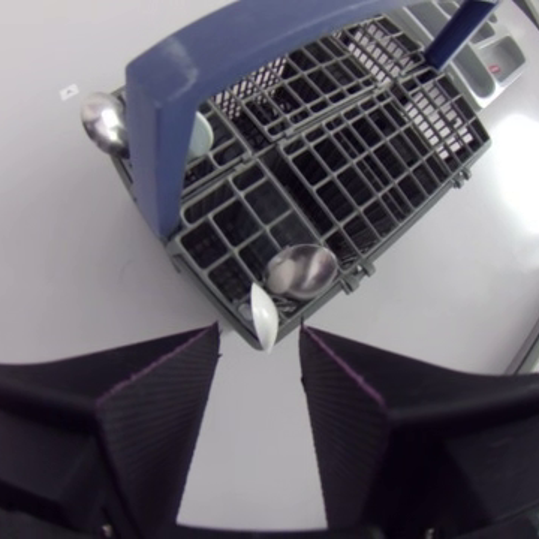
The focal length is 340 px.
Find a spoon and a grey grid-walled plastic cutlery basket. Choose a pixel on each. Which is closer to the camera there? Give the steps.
Spoon: at (304, 267), depth ≈ 14.1 cm
Grey grid-walled plastic cutlery basket: at (351, 136), depth ≈ 17.6 cm
Depths: 14.1 < 17.6
Closer: spoon
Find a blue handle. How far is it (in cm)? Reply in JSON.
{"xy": [187, 68], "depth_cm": 6.3}
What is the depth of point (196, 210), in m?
0.148
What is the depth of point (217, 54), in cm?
6.4
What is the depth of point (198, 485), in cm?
22.1
